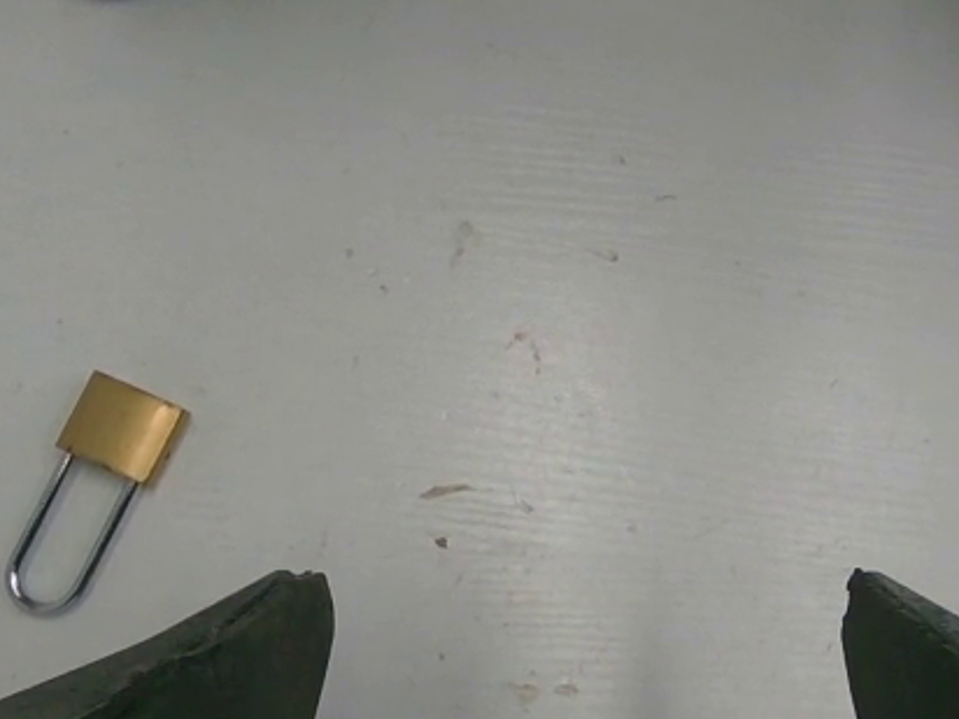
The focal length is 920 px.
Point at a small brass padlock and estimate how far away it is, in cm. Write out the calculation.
Pixel: (122, 429)
Edge pixels: (28, 608), (142, 391)
Size in pixels = √((142 - 28)² + (608 - 391)²) = 245 px
Actual size ≈ 7.3 cm
Distance from the camera = focal length · actual size / size in pixels = 920 · 7.3 / 245 = 27.4 cm
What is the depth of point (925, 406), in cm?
31.5
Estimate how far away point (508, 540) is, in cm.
29.1
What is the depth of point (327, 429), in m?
0.29
